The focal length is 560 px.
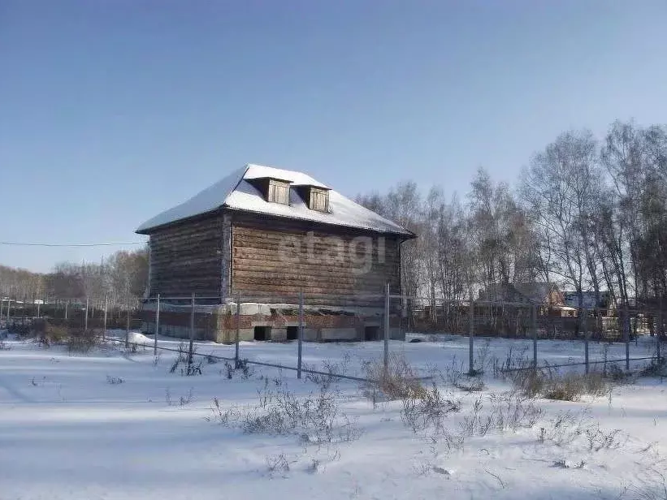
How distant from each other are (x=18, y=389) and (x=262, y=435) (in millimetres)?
5382

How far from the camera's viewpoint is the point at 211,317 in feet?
68.0

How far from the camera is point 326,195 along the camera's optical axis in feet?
81.6

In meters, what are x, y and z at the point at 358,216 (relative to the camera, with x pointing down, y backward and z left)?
(-1.57, -25.94, -1.17)

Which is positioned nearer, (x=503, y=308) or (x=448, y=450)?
(x=448, y=450)

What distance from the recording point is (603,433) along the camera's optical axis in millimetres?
6187

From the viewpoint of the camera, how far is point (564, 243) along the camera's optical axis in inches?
1300

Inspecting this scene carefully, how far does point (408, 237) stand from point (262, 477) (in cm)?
2250

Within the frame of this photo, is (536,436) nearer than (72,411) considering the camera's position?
Yes

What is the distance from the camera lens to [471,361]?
10920 millimetres

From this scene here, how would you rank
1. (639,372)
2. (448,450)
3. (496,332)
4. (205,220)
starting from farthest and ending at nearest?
1. (496,332)
2. (205,220)
3. (639,372)
4. (448,450)

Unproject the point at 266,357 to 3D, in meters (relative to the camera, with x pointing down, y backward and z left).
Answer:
(2.90, -14.96, 1.82)

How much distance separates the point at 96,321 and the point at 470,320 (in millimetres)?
21251

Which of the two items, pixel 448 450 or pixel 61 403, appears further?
pixel 61 403

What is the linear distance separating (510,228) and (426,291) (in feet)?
34.6

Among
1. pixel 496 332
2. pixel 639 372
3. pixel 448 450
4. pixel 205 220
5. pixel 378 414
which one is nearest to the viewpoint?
pixel 448 450

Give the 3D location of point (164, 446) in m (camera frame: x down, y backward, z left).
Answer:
(2.02, -5.73, 1.74)

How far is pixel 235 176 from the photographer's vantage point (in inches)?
989

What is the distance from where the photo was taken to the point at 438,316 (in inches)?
1558

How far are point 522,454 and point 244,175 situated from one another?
802 inches

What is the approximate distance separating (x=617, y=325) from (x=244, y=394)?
26879 millimetres

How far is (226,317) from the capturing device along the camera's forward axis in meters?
20.5

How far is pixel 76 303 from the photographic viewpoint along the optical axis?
24.2 meters
